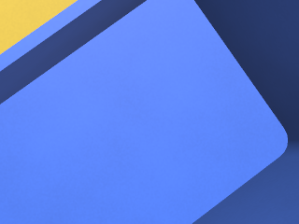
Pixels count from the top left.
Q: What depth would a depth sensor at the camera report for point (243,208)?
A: Approx. 14.5 centimetres.
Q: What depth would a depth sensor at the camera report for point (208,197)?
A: Approx. 16.1 centimetres.
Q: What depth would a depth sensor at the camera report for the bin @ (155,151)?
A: Approx. 15.8 centimetres.
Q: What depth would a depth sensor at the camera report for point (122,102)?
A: Approx. 15.6 centimetres.
